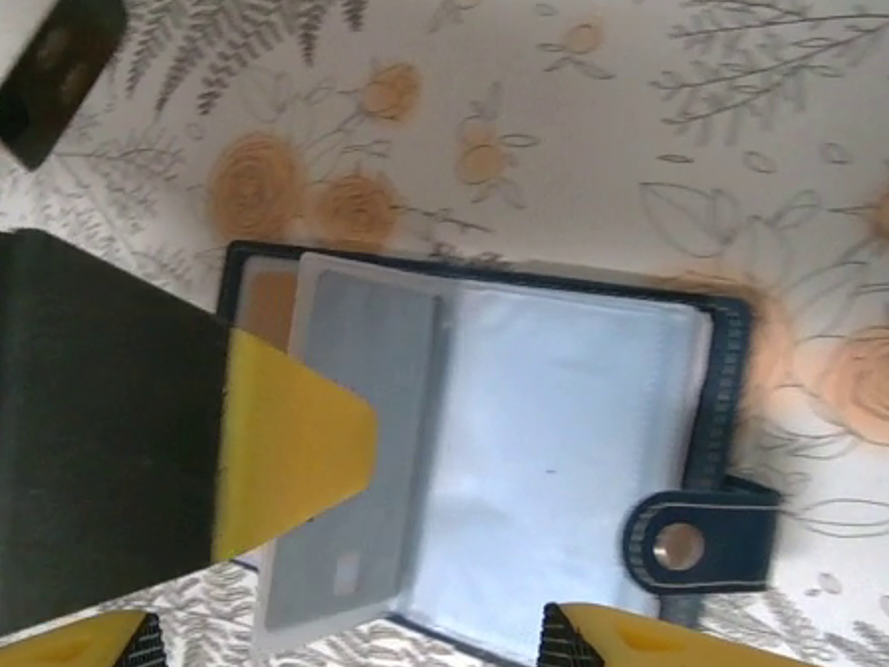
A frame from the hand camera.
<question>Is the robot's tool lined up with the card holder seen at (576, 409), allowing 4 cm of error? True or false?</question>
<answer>false</answer>
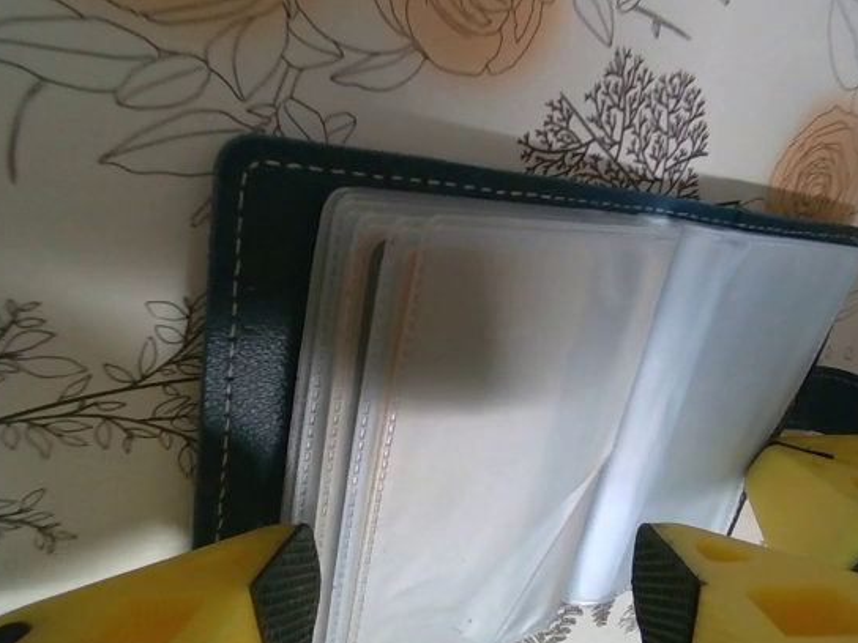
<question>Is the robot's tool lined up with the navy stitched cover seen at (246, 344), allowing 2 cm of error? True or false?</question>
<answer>false</answer>
